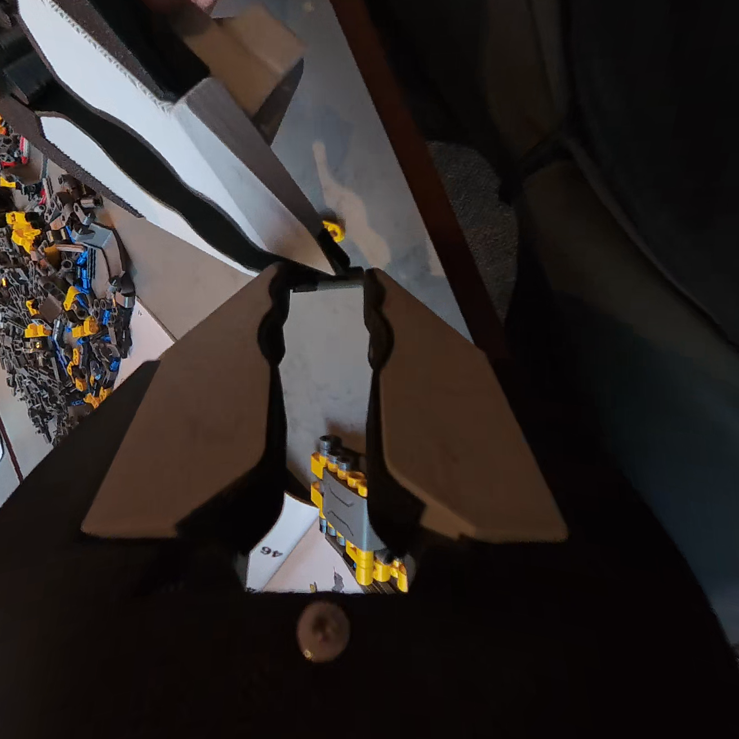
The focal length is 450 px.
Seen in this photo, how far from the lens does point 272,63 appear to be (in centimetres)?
12.0

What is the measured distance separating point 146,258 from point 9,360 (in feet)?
0.899

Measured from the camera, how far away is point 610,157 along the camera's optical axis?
0.575ft

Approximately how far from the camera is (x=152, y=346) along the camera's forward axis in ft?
0.952

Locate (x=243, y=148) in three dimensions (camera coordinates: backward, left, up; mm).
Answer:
(-107, 33, 57)

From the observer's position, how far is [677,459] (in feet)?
0.722

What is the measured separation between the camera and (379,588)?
225mm

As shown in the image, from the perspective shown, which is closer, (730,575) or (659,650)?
(659,650)

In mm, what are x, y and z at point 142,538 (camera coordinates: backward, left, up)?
(-63, 32, -23)

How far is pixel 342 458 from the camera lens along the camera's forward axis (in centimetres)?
21.2

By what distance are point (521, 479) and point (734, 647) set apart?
1.014 meters

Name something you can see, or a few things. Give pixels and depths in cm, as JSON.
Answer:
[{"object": "short grey rod", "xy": [329, 282], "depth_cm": 14.6}]

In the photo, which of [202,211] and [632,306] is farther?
[632,306]

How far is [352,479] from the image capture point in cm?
20.3

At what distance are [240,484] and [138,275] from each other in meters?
0.256

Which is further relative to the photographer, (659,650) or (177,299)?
(177,299)

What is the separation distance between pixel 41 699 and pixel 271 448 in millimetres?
40

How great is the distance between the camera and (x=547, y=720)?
0.050m
